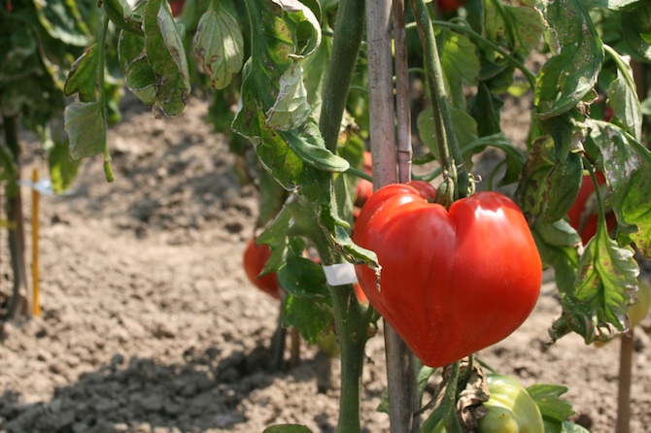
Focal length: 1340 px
Question: Before I do anything, I need to know how wide the red tomato at (448,270) is. Tell me briefly.
Answer: Something like 9.5 centimetres.

Question: What's the camera depth reading for the bamboo stake at (36,248)? Tell me briefly.
Answer: It's 140.2 centimetres away.

Question: Estimate the wilted leaf at (599,291)'s real width, not how big it looks in the image. Tell me briefly.
Answer: Approximately 3.7 centimetres.

Question: what is distance of the wilted leaf at (599,291) to the camera
Tell me briefly.
Answer: Its depth is about 82.8 centimetres.

